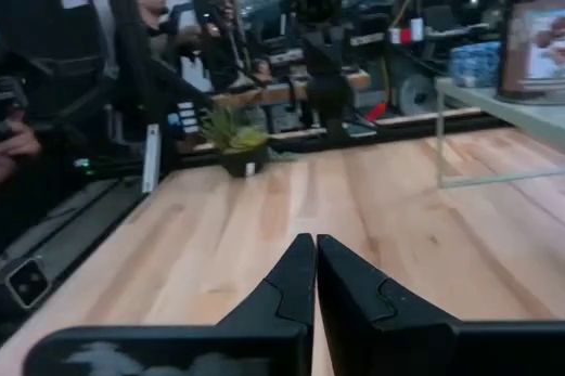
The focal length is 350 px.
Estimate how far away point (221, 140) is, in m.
0.683
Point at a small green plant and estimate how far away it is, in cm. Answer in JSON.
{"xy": [235, 139], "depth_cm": 66.8}
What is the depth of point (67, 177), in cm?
80.8
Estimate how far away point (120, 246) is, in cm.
49.3
